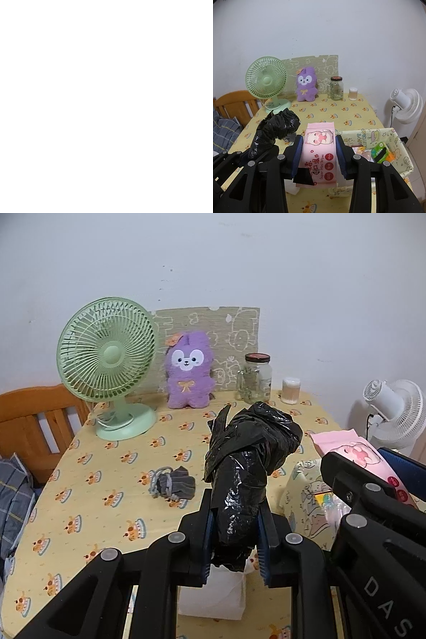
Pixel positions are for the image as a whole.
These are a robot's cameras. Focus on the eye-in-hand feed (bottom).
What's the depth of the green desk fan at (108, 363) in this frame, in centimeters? roughly 37cm
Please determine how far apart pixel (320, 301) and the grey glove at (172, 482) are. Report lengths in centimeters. roughly 70cm
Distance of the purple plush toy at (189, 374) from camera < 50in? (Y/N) Y
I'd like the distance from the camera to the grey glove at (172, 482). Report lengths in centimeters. roughly 33cm
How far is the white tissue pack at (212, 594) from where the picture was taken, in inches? roughly 7in
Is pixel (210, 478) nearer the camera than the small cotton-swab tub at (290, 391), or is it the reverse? pixel (210, 478)
